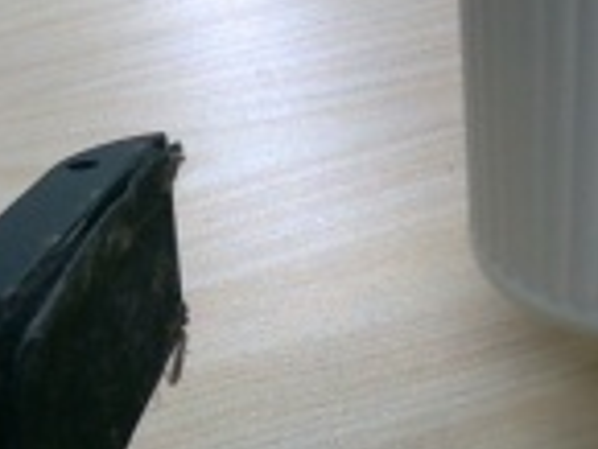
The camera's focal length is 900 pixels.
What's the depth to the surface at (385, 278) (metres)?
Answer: Looks like 0.19 metres.
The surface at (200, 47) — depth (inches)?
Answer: Maybe 11 inches.
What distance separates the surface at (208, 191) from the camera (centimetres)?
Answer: About 23 centimetres from the camera.
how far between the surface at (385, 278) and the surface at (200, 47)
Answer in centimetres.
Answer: Roughly 13 centimetres.
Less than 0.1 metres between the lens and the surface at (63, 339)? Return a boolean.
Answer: true
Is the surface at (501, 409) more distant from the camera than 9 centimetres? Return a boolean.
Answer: true
